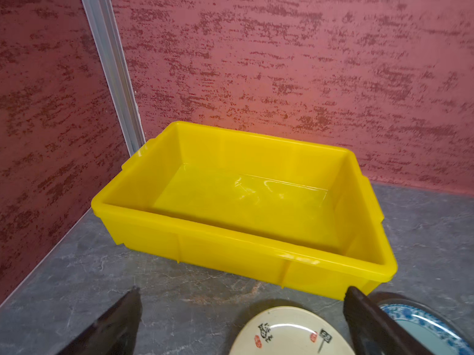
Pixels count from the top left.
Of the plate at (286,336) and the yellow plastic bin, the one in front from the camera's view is the plate.
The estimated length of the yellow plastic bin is 0.36 m.
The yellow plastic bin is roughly 0.24 m across.
